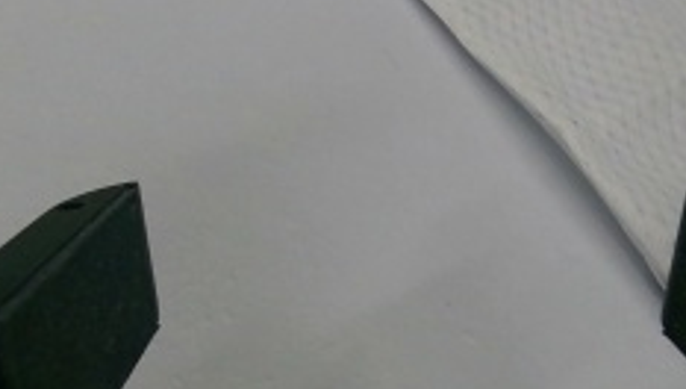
### What's the camera depth reading for the spot at x=272, y=160 (m)? A rough figure will do.
0.19 m

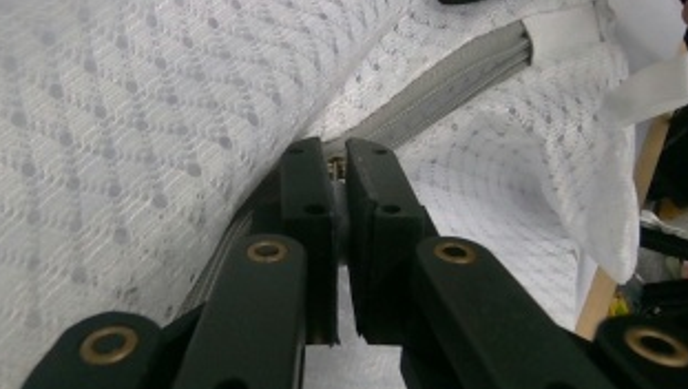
### What's the camera depth reading for the spot at x=368, y=290 (m)? A rough figure will do.
0.09 m

